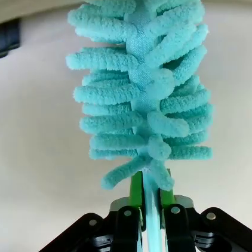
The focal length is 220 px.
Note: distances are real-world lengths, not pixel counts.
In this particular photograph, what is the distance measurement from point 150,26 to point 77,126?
0.396ft

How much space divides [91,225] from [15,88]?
138 millimetres

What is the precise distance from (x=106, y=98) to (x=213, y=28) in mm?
112

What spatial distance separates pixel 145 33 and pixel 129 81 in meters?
0.026

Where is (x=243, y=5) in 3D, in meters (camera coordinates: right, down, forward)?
(0.095, -0.103, 0.143)

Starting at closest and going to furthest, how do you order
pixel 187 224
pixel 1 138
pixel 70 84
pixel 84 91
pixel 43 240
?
pixel 187 224, pixel 84 91, pixel 70 84, pixel 1 138, pixel 43 240

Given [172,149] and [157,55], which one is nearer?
[157,55]

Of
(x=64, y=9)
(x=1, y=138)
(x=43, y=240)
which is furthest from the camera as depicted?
(x=43, y=240)

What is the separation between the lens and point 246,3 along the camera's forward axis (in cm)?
14.1

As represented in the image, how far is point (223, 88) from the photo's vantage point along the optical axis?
175mm

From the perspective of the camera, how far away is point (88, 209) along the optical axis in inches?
9.33

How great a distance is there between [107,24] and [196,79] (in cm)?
5.8

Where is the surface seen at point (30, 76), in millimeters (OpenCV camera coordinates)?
(-83, -42, 171)

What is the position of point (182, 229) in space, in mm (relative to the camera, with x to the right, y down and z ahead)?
(24, 46, 87)

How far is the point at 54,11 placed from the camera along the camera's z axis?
5.85 inches

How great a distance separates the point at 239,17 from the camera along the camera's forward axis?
0.485 ft

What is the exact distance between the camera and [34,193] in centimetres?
22.6

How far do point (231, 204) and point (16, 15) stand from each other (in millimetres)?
308

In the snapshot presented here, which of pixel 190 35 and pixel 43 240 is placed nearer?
pixel 190 35

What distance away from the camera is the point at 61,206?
0.235m

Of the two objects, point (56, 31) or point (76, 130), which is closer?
point (56, 31)

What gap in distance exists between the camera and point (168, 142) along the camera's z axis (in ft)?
0.392

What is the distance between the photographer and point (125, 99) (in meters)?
0.109
